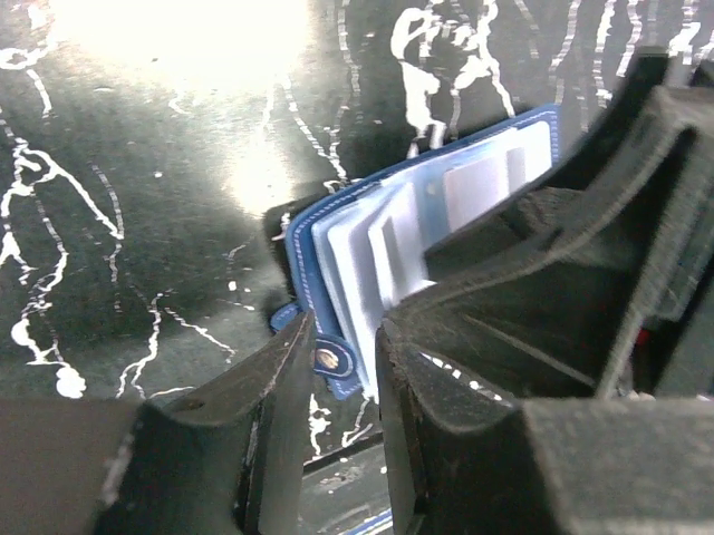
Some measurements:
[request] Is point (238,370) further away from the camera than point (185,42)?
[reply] No.
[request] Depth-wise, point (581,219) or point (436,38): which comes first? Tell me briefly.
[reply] Closer: point (581,219)
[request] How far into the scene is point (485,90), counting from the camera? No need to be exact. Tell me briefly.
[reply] Close to 21 cm.
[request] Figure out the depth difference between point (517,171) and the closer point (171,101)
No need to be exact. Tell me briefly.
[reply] Estimated 7 cm.
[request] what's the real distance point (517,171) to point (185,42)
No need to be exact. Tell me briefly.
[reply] About 16 cm.
